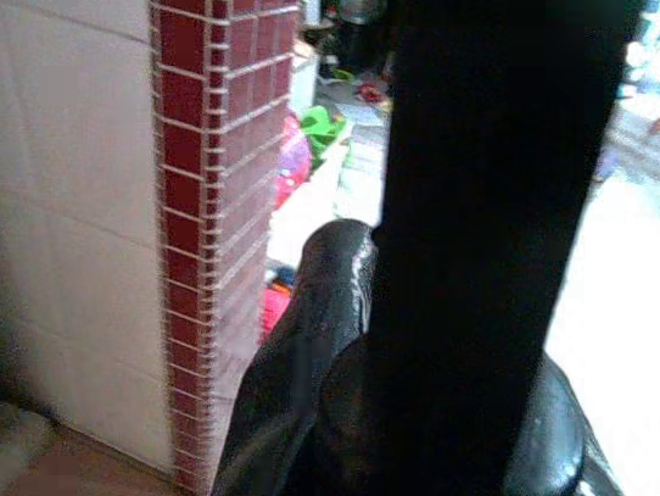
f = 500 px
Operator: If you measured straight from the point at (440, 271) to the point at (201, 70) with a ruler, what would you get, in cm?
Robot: 44.4 centimetres
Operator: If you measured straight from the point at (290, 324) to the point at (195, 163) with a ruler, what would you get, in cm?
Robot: 45.4 centimetres
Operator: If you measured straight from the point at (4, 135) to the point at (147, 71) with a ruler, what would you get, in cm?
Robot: 24.8 centimetres
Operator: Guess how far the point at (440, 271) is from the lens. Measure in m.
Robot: 0.051 metres
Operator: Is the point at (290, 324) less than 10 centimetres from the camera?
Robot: yes
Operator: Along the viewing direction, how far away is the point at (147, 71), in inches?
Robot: 18.4 inches
